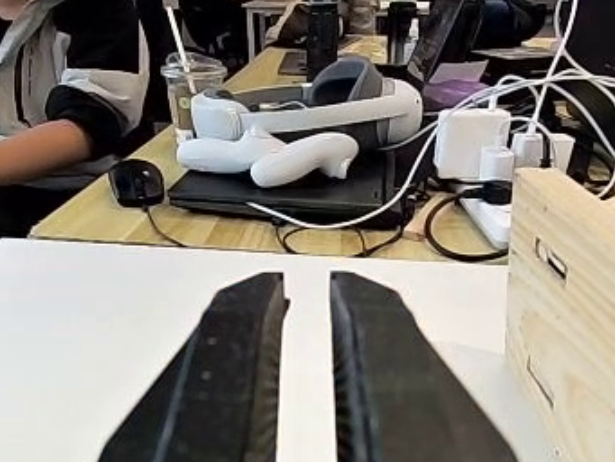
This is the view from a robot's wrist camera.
### The point at (507, 394) vs the point at (323, 15), which is nearer the lens?
The point at (507, 394).

### Pick the farther one: the point at (249, 264) or the point at (587, 280).
It's the point at (249, 264).

### At what distance from the camera does the point at (325, 38) appear, in cm? Roughly is fine.
I'd estimate 133 cm.

### Please tell me the depth of the point at (448, 269) as seen from the camera. Report lengths in cm. Roughly is fine.
I'd say 49 cm.

### is the point at (327, 29) further away than 200 cm from cam
no

### In the actual world, the point at (323, 15) is how far from the point at (249, 264), in cm? Roughly is fine.
I'd say 96 cm.

